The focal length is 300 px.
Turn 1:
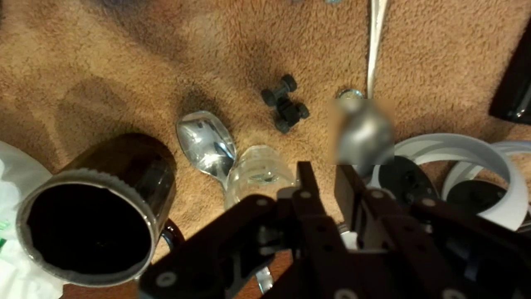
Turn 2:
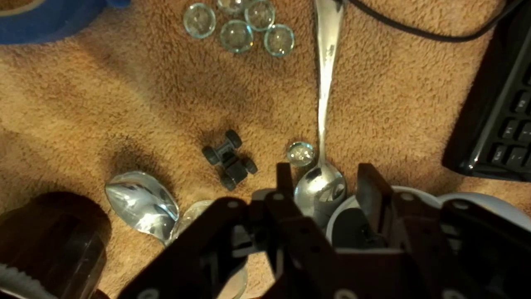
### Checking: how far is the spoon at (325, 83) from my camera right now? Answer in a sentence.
The depth is 20.3 centimetres.

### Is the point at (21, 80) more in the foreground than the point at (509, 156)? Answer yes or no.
Yes

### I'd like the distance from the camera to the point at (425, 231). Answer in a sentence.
It's roughly 9.6 centimetres from the lens.

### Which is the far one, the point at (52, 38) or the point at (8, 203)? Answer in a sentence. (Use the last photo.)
My answer is the point at (8, 203).

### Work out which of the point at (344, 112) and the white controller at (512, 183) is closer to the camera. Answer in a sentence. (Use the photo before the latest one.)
The closer one is the white controller at (512, 183).

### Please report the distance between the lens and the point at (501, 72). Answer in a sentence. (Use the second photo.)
I'd say 20.3 centimetres.

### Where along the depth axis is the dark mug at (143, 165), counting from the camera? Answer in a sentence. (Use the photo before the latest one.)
I'd estimate 19.2 centimetres.

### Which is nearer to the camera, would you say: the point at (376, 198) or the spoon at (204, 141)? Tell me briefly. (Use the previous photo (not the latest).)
The point at (376, 198).

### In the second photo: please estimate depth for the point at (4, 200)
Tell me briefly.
Looks like 20.2 centimetres.

